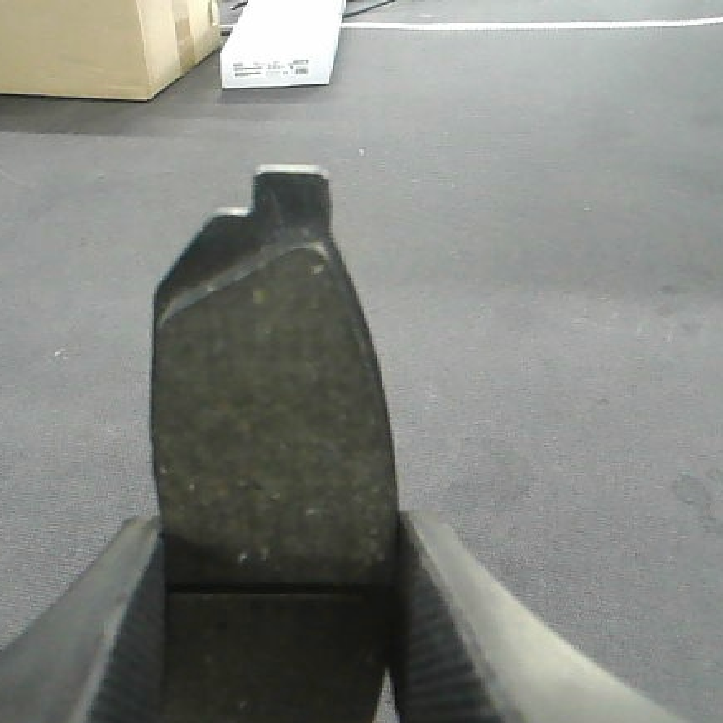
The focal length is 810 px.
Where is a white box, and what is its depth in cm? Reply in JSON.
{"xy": [285, 40], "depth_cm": 106.4}
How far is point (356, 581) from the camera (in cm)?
11.8
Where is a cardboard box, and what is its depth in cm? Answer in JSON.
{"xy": [53, 48], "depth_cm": 104.6}
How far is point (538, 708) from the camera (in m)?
0.074
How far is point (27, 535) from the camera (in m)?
0.457
